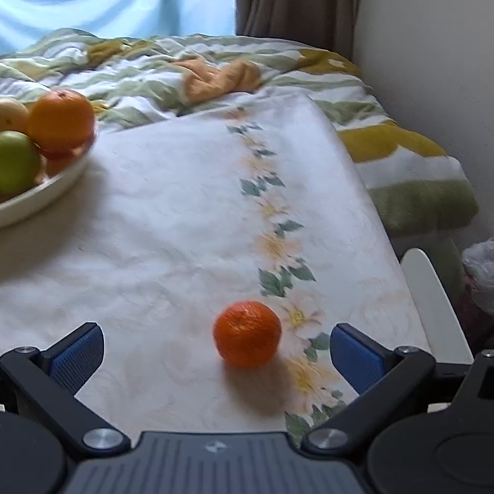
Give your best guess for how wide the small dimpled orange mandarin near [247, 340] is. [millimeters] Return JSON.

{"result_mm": 35}

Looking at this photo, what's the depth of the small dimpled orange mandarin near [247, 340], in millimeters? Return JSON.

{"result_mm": 185}

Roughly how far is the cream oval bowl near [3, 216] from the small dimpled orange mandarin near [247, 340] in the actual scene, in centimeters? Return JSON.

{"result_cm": 19.4}

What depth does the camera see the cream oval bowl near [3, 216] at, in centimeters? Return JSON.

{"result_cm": 25.1}

